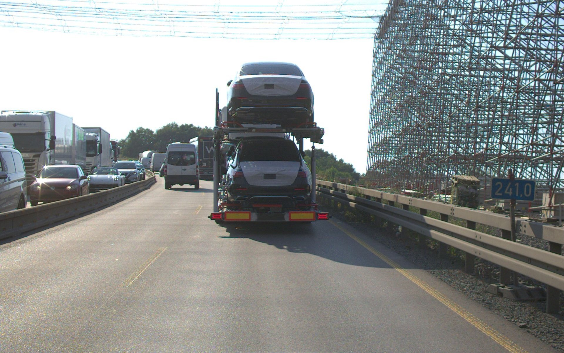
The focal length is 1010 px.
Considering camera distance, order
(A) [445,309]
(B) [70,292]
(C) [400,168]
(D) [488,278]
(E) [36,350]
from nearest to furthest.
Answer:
(E) [36,350] → (A) [445,309] → (B) [70,292] → (D) [488,278] → (C) [400,168]

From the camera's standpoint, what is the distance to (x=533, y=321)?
9.90 m

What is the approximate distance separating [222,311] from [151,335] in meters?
1.63

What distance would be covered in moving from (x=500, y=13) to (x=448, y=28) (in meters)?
10.4

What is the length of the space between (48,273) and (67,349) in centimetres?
559

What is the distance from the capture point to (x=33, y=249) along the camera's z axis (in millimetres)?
17454

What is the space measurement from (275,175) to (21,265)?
7.30 metres

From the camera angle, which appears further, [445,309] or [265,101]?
[265,101]

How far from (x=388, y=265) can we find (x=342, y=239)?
17.9ft

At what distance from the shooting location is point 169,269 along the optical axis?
14397 mm

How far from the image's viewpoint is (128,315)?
10.00 m

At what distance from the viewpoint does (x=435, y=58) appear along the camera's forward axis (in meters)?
59.7

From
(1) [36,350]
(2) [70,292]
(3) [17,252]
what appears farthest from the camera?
(3) [17,252]

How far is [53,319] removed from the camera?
9789 mm

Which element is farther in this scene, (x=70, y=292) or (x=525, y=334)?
(x=70, y=292)

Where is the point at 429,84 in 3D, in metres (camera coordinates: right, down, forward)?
(9.25, -5.46, 62.39)

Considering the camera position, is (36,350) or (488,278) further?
(488,278)

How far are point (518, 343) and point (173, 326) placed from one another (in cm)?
308

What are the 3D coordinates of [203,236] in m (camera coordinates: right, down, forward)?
(-1.61, 1.32, 21.14)

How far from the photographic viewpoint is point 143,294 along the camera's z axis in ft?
38.3

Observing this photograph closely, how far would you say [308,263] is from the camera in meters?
15.4

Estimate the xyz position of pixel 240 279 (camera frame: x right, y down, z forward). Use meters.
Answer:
(-0.52, 1.39, 13.32)

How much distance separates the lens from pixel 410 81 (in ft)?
240
